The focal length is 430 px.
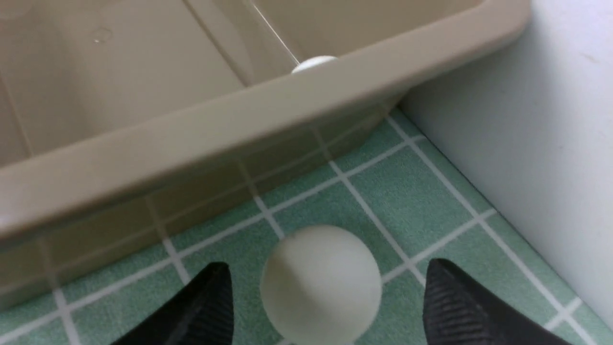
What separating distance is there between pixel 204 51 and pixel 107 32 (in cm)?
5.0

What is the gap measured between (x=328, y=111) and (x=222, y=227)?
0.312 ft

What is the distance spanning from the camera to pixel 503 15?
0.428 ft

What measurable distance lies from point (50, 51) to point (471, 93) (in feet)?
0.66

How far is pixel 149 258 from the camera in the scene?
16.5 centimetres

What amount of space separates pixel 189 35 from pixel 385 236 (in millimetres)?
150

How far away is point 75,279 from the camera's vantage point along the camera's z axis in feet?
0.51

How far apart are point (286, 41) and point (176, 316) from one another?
0.19 m

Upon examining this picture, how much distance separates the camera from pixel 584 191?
17.6 centimetres

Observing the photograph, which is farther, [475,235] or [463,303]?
[475,235]

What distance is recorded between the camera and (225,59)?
0.23m

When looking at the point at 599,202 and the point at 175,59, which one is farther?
the point at 175,59

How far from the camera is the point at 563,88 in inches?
6.32

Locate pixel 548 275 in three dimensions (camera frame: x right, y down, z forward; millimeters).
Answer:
(102, 42, 192)

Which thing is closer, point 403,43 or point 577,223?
point 403,43

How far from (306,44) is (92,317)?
0.17 meters

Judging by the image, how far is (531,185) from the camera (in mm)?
196

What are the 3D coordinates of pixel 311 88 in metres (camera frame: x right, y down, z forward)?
(-0.001, -0.021, 0.099)

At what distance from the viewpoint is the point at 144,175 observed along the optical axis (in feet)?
0.26

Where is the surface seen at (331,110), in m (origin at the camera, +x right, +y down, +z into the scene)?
(0.004, -0.016, 0.100)

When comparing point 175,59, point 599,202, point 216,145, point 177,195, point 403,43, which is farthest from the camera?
point 175,59

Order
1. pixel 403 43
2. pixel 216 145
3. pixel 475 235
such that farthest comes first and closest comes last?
pixel 475 235 > pixel 403 43 > pixel 216 145

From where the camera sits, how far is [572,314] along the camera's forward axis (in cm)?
18.4
